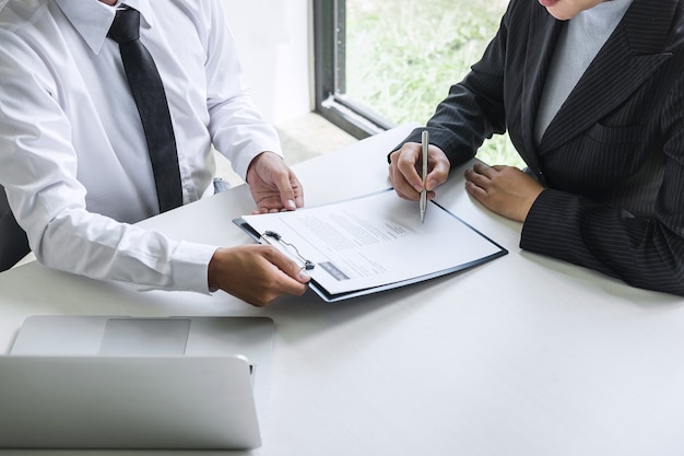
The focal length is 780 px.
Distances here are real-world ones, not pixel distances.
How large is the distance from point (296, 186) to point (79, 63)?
18.1 inches

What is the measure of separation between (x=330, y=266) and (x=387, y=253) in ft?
0.35

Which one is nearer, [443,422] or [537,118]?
[443,422]

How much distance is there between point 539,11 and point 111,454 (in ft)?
3.63

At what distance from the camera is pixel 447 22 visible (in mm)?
2893

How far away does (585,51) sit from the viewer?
1.44 meters

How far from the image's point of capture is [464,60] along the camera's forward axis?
2938mm

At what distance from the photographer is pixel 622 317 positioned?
1214 mm

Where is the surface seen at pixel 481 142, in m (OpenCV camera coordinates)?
(0.29, -0.18, 1.64)

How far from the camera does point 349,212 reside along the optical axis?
1429 millimetres

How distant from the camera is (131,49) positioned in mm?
1463

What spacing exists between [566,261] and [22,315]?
2.95 ft

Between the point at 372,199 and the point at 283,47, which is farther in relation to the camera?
the point at 283,47

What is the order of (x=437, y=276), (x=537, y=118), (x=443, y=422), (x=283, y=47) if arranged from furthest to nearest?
(x=283, y=47) → (x=537, y=118) → (x=437, y=276) → (x=443, y=422)

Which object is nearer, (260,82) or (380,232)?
(380,232)

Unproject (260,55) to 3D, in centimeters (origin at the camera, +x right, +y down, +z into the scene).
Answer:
(-32, -69, 309)

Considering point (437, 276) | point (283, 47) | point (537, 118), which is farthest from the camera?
point (283, 47)

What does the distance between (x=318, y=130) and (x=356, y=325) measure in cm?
220

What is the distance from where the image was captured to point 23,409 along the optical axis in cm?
95

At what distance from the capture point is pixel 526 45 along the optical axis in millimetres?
1532

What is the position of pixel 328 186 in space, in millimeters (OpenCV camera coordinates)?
(-27, -82, 1540)

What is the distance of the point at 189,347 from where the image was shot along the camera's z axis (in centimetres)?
116

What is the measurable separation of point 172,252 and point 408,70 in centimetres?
206
